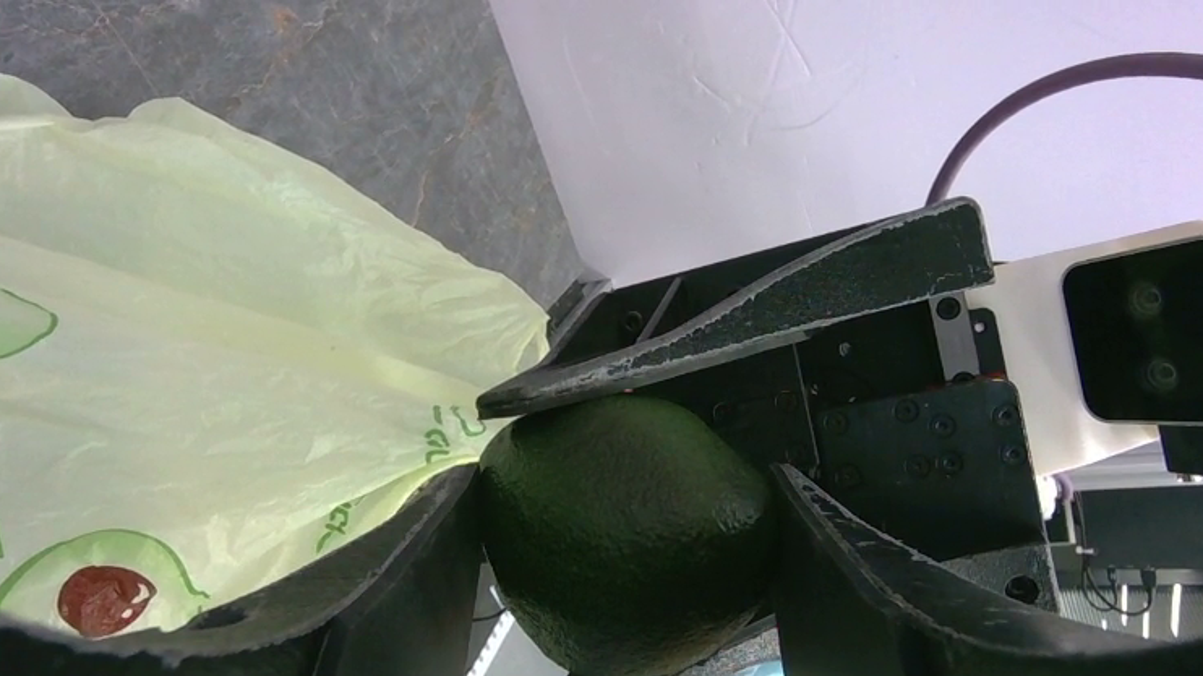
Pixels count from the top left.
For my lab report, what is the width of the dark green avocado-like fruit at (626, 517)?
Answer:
~0.051 metres
